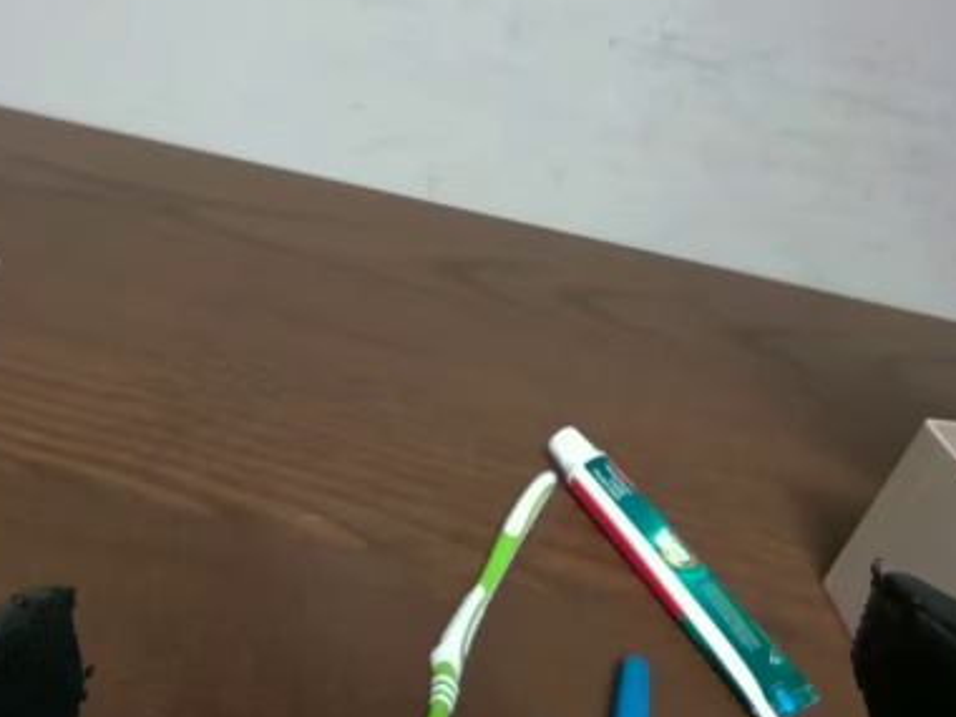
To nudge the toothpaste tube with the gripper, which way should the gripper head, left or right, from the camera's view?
right

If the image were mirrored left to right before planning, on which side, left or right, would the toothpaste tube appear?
left

